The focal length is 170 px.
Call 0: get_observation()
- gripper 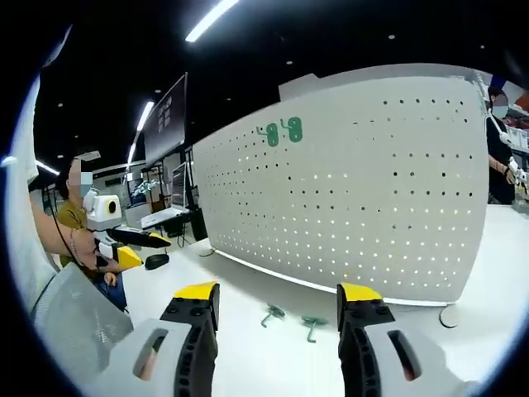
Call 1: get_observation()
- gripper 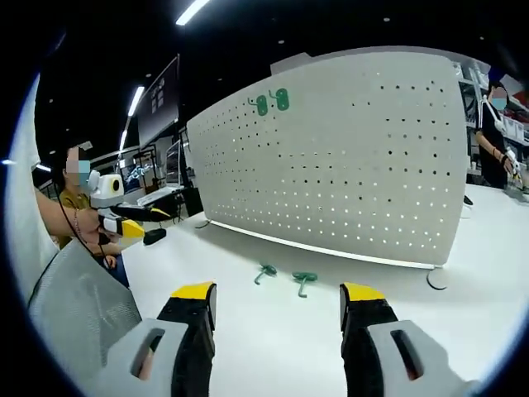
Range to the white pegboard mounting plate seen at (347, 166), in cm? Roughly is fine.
approx. 27 centimetres
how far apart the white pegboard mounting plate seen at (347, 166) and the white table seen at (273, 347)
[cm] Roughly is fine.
approx. 29 centimetres
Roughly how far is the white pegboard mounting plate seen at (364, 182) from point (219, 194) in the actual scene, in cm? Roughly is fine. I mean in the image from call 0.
approx. 37 centimetres
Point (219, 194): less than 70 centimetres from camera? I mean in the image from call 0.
yes
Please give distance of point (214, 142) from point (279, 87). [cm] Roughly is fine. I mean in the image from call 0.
approx. 300 centimetres
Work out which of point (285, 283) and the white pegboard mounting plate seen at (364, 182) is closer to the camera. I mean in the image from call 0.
the white pegboard mounting plate seen at (364, 182)
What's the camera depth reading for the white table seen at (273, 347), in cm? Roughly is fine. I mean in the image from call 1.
approx. 17 centimetres
